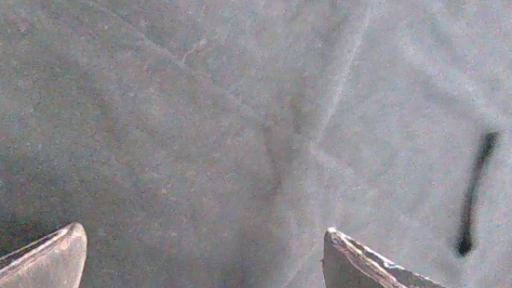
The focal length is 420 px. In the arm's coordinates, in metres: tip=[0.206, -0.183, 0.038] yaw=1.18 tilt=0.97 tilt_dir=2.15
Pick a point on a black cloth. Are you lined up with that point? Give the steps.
Black cloth: pixel (210, 94)
Going straight down, the gripper lands at: (157, 222)
Error right in the picture: about 0.025 m
Error up in the picture: about 0.052 m
Picture right, in the arm's axes = (cos(yaw), sin(yaw)) = (cos(1.18), sin(1.18)) = (0.381, 0.925)
Picture up, in the arm's axes = (-sin(yaw), cos(yaw)) = (-0.925, 0.381)
Move = error right * picture right + error up * picture up = 0.025 * (0.381, 0.925) + 0.052 * (-0.925, 0.381) = (-0.039, 0.043) m
New position = tip + move = (0.206, -0.183) + (-0.039, 0.043) = (0.167, -0.140) m
Distance to move = sqrt((-0.039)^2 + 0.043^2) = 0.058 m
Lined up (within 0.02 m)? 0.058 >= 0.02, so no
